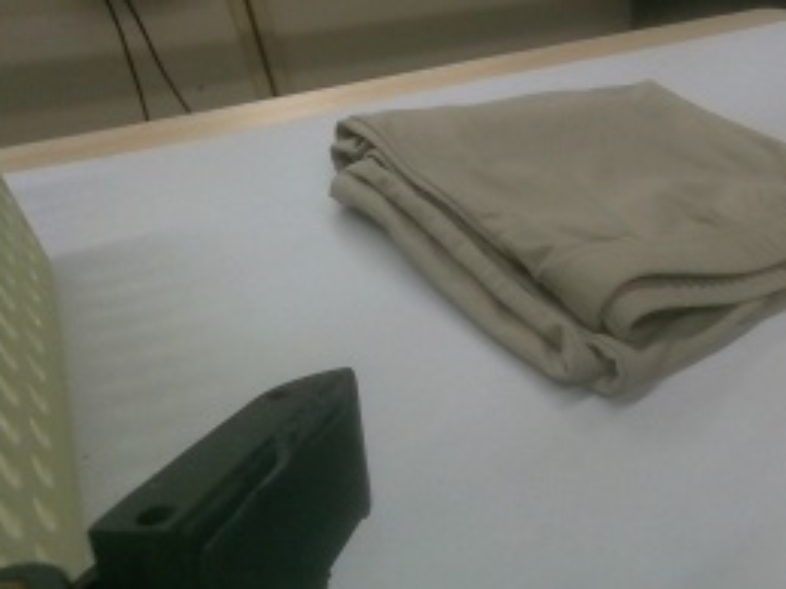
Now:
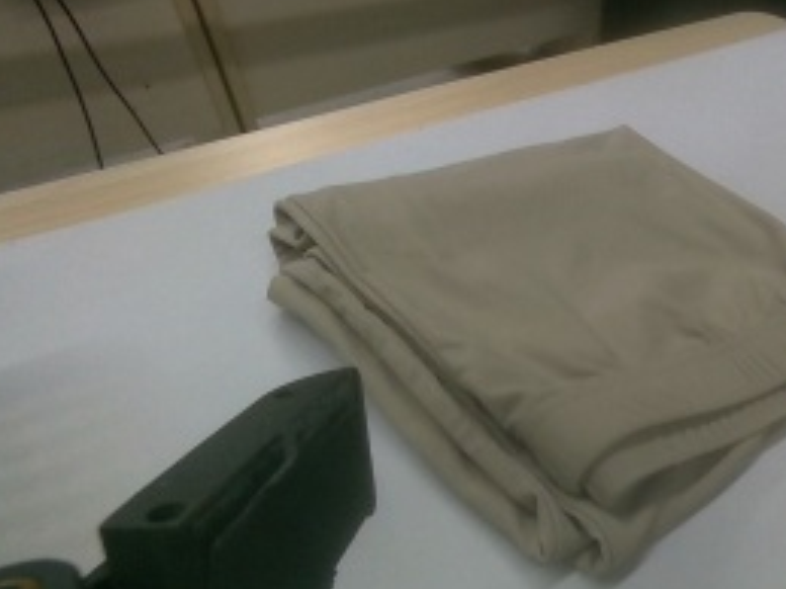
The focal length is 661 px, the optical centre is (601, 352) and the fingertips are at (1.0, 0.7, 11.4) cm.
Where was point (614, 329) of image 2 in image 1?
[633, 215]
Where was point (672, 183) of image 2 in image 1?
[689, 119]
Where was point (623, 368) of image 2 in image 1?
[640, 238]
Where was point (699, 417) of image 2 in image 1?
[705, 277]
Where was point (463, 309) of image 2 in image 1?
[500, 197]
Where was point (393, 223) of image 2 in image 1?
[442, 135]
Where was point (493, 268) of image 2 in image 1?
[527, 171]
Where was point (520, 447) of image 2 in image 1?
[548, 296]
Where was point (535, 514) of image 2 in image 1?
[560, 345]
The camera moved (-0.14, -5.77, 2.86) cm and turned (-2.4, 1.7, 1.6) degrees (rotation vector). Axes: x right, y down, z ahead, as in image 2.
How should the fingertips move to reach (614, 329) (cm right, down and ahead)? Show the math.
In image 1: (633, 215)
Lens distortion: small
Without the rotation = (633, 215) rotated by (2.4, -1.7, -1.6) degrees = (609, 185)
Parallax in y = 185 - 329 = -144 px
Pixels from centre = 185 - 352 = -167 px
Depth = (focal length × move down - pixels from centre × move ahead) / parallax = (661 × (-5.77) - (-167) × 2.86) / (-144) = (-3813.97 - (-477.62)) / (-144) = -3336.35 / (-144) = 23.2 cm
Right of the camera = (x - centre x) × depth / focal length = (614 - 601) × 23.2 / 661 = 0.5 cm
Down from the camera = (y - centre y) × depth / focal length = (329 - 352) × 23.2 / 661 = -0.8 cm
From the fingertips = (right, down, depth) - fingertips = (0.5, -0.8, 23.2) - (1.0, 0.7, 11.4) = (-0.5, -1.5, 11.8) cm
Between the fingers? no
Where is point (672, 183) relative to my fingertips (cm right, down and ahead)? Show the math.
In image 1: (689, 119)
Lens distortion: small
Without the rotation = (689, 119) rotated by (2.4, -1.7, -1.6) degrees = (663, 86)
Parallax in y = 86 - 183 = -97 px
Pixels from centre = 86 - 352 = -266 px
Depth = (focal length × move down - pixels from centre × move ahead) / parallax = (661 × (-5.77) - (-266) × 2.86) / (-97) = (-3813.97 - (-760.76)) / (-97) = -3053.21 / (-97) = 31.5 cm
Right of the camera = (x - centre x) × depth / focal length = (672 - 601) × 31.5 / 661 = 3.4 cm
Down from the camera = (y - centre y) × depth / focal length = (183 - 352) × 31.5 / 661 = -8.1 cm
From the fingertips = (right, down, depth) - fingertips = (3.4, -8.1, 31.5) - (1.0, 0.7, 11.4) = (2.4, -8.8, 20.1) cm
Between the fingers? no
